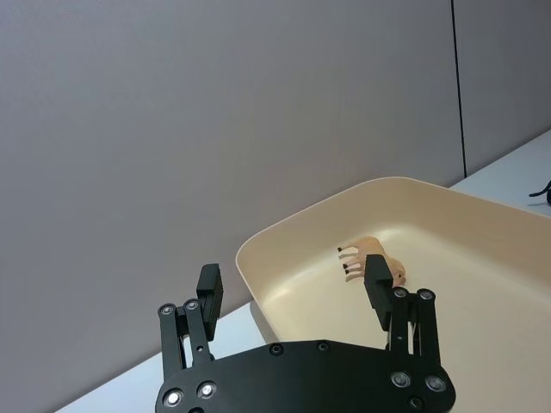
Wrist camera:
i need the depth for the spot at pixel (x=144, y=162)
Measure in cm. The depth is 31.8 cm.
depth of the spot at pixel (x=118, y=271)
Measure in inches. It's about 13.3 in away.
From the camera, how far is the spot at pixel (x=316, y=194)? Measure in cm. It's about 42.7 cm away.
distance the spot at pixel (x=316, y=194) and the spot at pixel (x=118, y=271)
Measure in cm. Best guess: 24.1 cm.
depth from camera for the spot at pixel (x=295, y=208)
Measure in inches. It's roughly 16.4 in from the lens.
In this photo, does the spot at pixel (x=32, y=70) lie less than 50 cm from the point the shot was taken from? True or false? true
